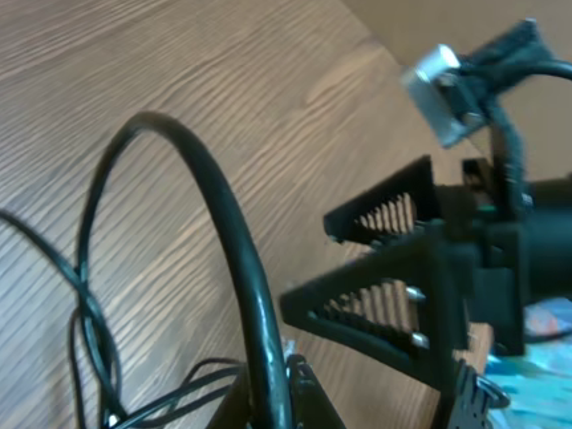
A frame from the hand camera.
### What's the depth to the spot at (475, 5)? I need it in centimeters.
approx. 64.4 centimetres

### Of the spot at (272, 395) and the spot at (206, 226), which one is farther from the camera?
the spot at (206, 226)

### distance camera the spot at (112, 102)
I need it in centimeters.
approx. 44.2 centimetres

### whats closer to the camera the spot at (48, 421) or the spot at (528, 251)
the spot at (528, 251)

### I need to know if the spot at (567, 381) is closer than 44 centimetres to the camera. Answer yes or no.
no

